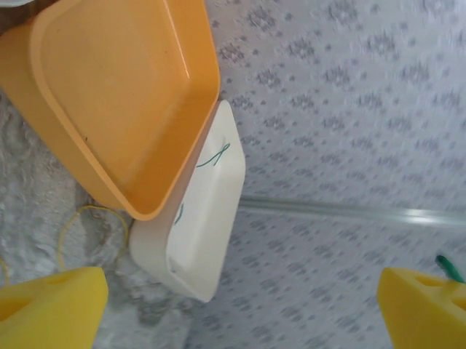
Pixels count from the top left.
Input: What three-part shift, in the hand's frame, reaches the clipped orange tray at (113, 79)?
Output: left by 167mm, then up by 24mm, then forward by 322mm
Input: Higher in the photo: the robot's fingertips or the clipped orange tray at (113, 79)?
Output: the clipped orange tray at (113, 79)
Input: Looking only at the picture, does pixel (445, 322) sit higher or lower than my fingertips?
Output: lower
